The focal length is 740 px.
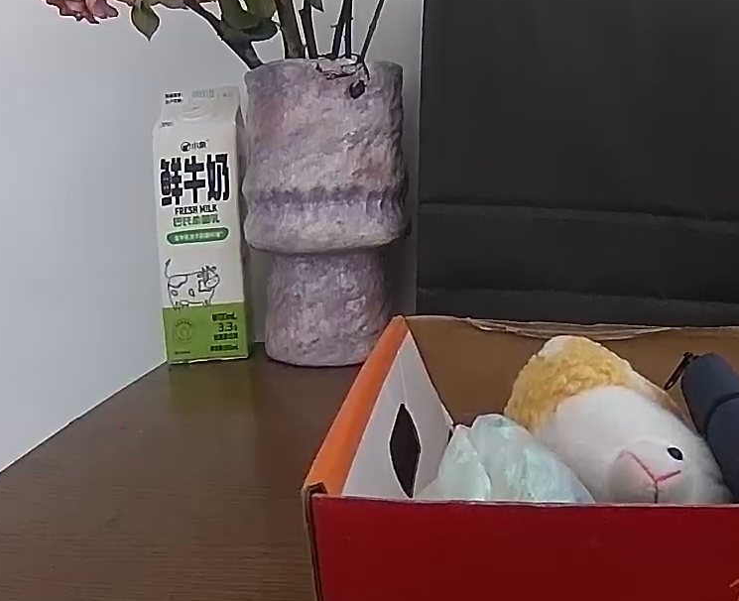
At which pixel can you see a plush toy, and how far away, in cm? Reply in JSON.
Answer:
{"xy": [611, 432], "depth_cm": 25.2}

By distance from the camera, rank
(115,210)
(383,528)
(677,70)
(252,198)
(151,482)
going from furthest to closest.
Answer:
(115,210), (252,198), (677,70), (151,482), (383,528)

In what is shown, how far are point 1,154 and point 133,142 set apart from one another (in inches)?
6.91

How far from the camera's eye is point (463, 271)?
0.55 meters

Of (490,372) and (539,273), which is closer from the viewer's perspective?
(490,372)

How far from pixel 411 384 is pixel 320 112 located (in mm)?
265

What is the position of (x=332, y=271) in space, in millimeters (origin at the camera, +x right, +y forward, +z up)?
(-29, 580, 23)

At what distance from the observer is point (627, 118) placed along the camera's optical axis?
50.9cm

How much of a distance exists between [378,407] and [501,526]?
0.11 metres

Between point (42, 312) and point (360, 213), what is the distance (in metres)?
0.41

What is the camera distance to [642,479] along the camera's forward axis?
226 mm

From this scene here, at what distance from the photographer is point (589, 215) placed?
1.724ft

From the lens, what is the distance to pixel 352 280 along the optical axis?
58.4 cm

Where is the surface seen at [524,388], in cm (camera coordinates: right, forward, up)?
(6.5, 30.5, -3.6)

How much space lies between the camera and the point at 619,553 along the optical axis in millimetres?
178

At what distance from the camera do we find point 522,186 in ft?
1.76

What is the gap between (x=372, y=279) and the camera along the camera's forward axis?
0.59 metres

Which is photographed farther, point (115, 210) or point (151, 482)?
point (115, 210)
